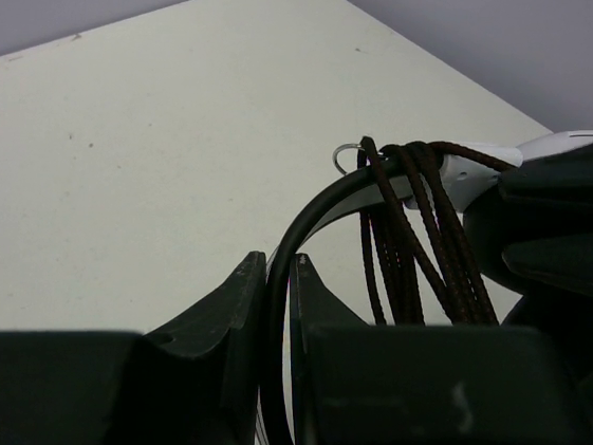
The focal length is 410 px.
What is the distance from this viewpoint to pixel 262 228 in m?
0.432

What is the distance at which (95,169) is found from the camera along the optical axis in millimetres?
442

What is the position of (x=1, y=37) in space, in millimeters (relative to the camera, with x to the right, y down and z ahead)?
(-375, -235, 513)

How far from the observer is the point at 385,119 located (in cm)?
56.5

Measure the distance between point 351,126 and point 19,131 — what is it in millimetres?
396

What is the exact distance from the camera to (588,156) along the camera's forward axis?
123 mm

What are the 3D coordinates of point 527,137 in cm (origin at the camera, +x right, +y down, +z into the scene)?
(33.4, -12.2, 59.1)

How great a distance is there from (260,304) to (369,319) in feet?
0.942

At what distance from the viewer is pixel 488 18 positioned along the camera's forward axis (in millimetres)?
633

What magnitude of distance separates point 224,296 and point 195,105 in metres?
0.467

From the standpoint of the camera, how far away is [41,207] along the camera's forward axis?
40.5 cm

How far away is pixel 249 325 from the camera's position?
96mm

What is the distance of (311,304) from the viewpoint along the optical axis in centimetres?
9.5

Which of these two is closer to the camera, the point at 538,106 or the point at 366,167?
the point at 366,167

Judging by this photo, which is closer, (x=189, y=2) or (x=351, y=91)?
(x=351, y=91)

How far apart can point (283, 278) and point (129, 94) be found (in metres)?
0.474

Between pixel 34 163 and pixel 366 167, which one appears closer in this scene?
pixel 366 167

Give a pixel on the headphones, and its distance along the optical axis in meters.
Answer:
(308, 222), 0.144 meters
